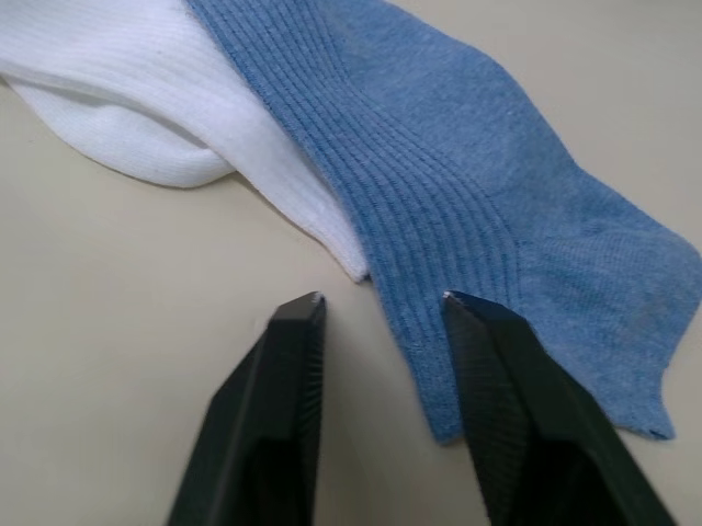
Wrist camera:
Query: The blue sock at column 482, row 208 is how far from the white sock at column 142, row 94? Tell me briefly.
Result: Approximately 95 mm.
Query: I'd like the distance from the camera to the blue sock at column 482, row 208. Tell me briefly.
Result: It's 110 mm away.
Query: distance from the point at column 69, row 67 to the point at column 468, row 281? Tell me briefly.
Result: About 120 mm apart.
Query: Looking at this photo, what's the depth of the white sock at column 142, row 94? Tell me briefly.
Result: Somewhere near 114 mm.
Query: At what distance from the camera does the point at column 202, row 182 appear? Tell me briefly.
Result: I'd estimate 111 mm.
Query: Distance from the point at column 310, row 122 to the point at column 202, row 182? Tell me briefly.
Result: Somewhere around 32 mm.
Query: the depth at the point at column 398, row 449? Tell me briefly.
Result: Looks like 90 mm.
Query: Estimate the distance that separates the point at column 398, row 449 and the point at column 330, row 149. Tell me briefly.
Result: Roughly 72 mm.
